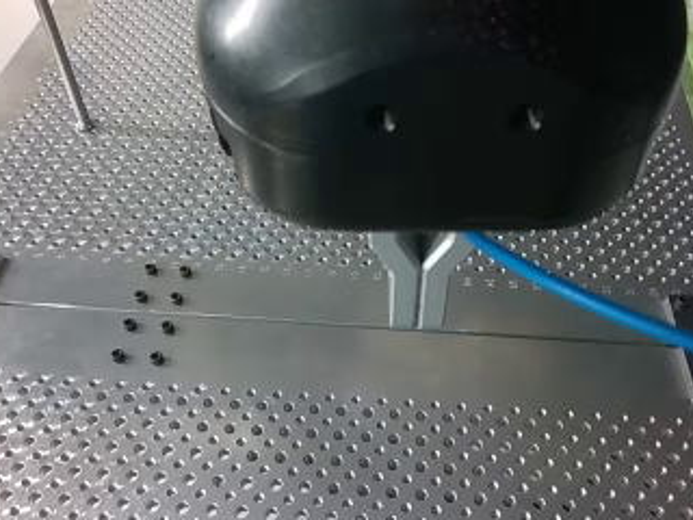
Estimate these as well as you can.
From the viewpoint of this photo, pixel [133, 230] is 61 cm away.
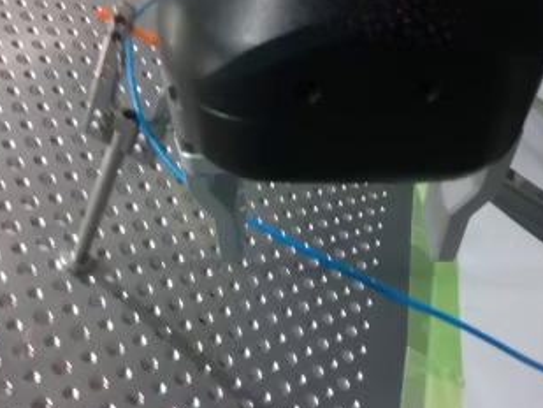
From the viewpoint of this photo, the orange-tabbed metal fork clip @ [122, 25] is 20 cm away.
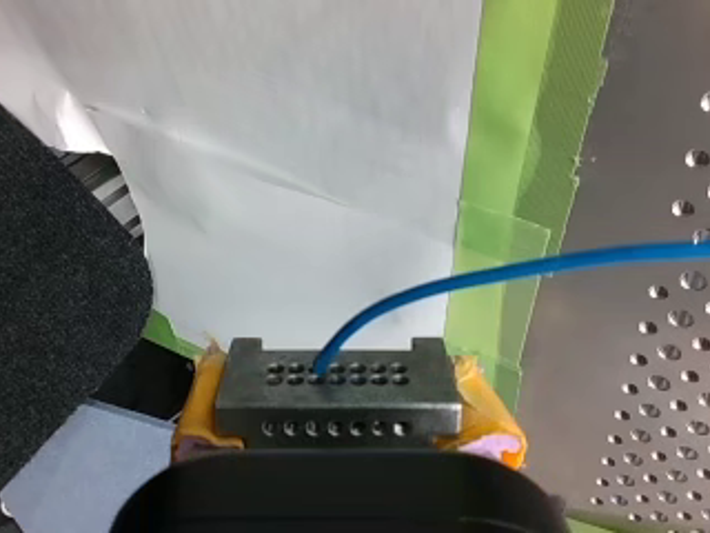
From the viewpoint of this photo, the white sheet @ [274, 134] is 33 cm away.
